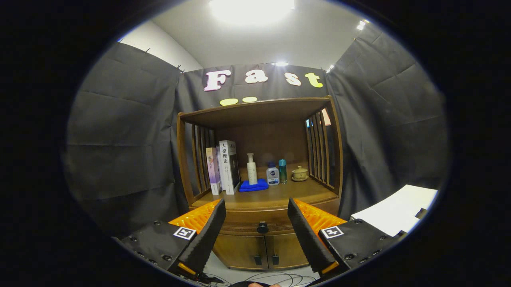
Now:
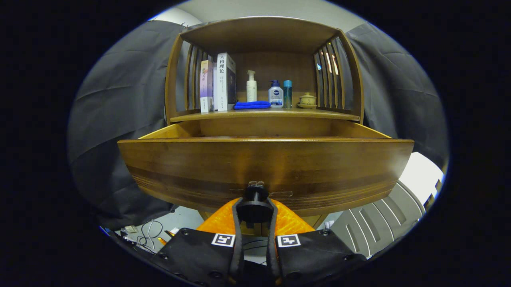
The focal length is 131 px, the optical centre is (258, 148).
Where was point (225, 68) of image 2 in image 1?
[228, 157]
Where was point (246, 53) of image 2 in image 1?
[243, 126]
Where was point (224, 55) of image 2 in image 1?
[225, 143]
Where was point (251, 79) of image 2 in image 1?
[251, 161]
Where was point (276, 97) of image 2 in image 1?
[273, 177]
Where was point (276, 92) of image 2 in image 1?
[272, 173]
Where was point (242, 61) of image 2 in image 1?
[241, 137]
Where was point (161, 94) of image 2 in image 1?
[169, 158]
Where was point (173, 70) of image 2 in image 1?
[184, 163]
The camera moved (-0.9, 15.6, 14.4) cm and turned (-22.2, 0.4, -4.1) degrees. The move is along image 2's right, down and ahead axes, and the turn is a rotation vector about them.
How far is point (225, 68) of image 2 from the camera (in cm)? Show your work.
Same point in image 1: (228, 157)
Lens distortion: too large to triangulate
Depth: about 37.0 cm
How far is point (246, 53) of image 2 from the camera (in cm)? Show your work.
Same point in image 1: (243, 126)
Lens distortion: too large to triangulate
Depth: about 51.1 cm
